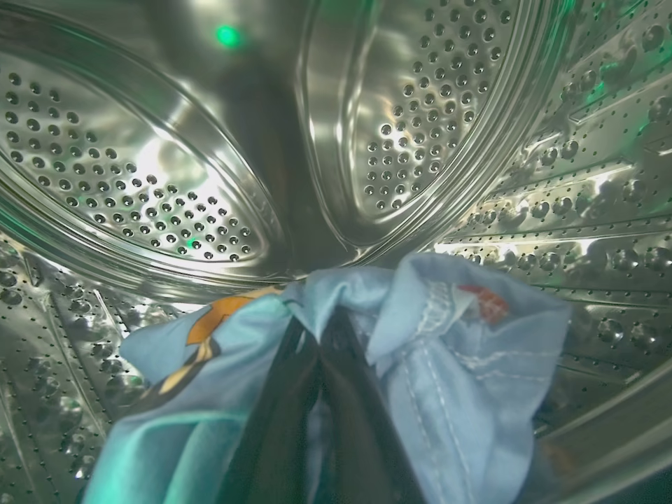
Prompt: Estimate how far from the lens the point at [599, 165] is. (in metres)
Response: 0.242 m.

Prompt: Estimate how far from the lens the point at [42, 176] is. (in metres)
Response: 0.298 m.

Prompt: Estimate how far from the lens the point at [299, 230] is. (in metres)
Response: 0.365 m.

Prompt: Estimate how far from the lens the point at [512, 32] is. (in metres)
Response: 0.279 m.

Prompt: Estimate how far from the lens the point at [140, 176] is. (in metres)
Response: 0.318 m.

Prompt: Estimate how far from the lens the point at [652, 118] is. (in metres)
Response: 0.209 m.

